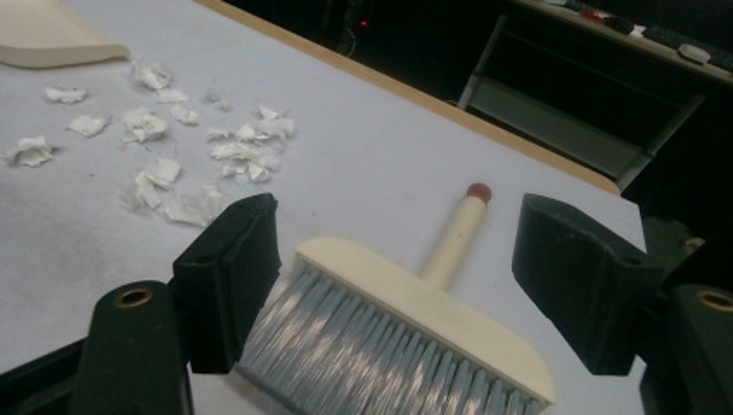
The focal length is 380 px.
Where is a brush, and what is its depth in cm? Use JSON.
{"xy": [367, 344], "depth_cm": 21.1}
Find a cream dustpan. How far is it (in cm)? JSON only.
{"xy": [31, 25], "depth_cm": 38.1}
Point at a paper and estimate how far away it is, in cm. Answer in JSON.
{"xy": [31, 154], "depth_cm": 25.3}
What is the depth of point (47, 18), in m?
0.399
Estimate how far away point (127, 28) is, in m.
0.432
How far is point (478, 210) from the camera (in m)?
0.321
